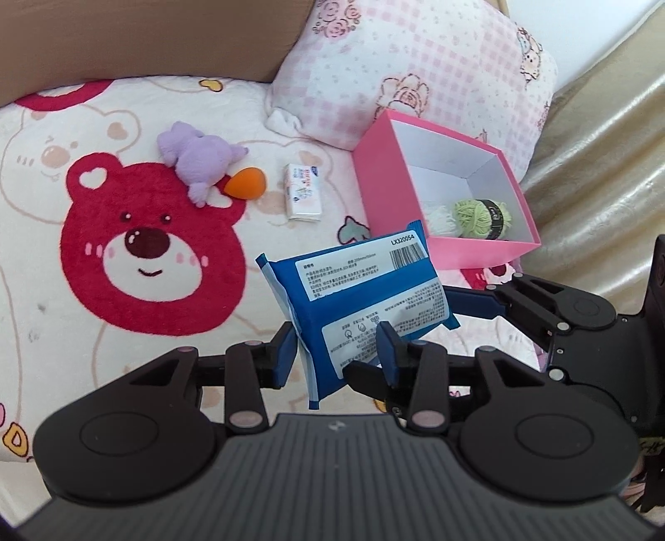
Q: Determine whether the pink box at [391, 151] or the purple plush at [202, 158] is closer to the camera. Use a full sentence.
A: The pink box at [391, 151] and the purple plush at [202, 158] differ in depth, and the closer of them is the purple plush.
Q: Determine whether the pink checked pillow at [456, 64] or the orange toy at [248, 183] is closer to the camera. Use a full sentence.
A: The pink checked pillow at [456, 64] and the orange toy at [248, 183] differ in depth, and the closer of them is the orange toy.
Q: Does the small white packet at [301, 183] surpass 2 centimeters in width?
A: yes
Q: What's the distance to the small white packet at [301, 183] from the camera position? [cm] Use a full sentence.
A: The depth of the small white packet at [301, 183] is 40.5 centimeters.
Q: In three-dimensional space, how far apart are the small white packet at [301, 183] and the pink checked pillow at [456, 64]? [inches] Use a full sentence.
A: The small white packet at [301, 183] and the pink checked pillow at [456, 64] are 14.2 inches apart.
